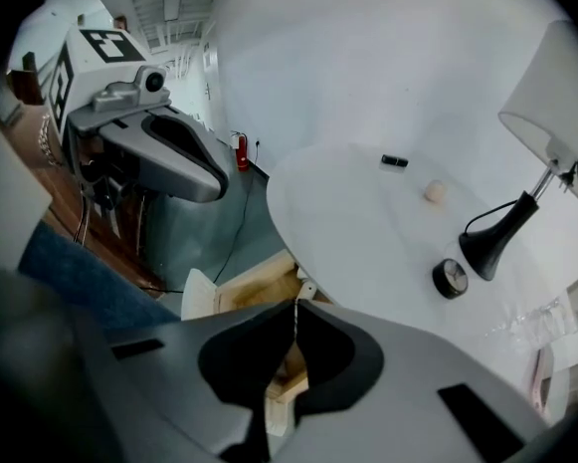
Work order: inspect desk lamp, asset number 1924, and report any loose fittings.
### Say the depth of the spot at pixel (254, 138). (in mm) Digits only.
1575

### Is the spot near (245, 292) more in the foreground than the spot at pixel (198, 190)? (Y/N)
N

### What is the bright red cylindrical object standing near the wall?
It is a fire extinguisher.

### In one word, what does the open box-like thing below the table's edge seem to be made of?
Wood.

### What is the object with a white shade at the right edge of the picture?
A table lamp.

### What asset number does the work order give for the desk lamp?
The work order gives asset number 1924 for the desk lamp.

